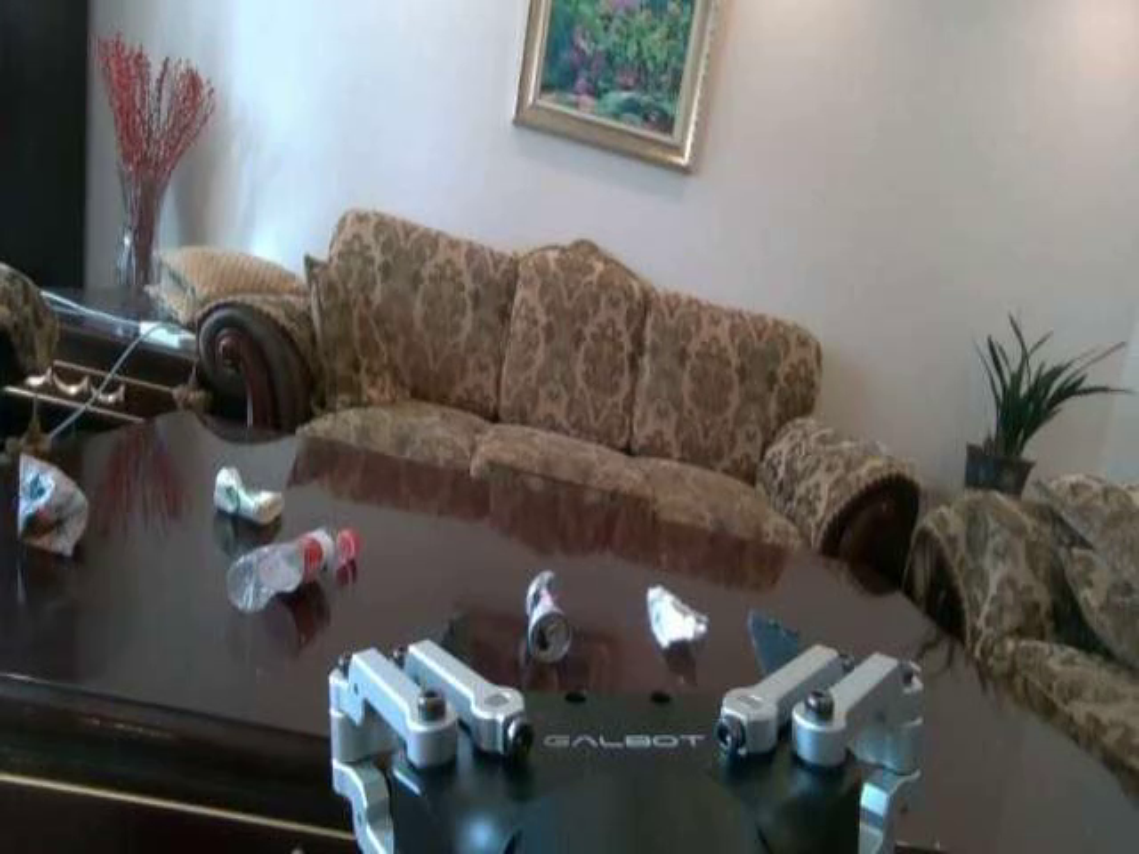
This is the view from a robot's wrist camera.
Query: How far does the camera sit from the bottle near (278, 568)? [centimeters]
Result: 71.0
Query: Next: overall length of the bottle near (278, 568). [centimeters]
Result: 18.7
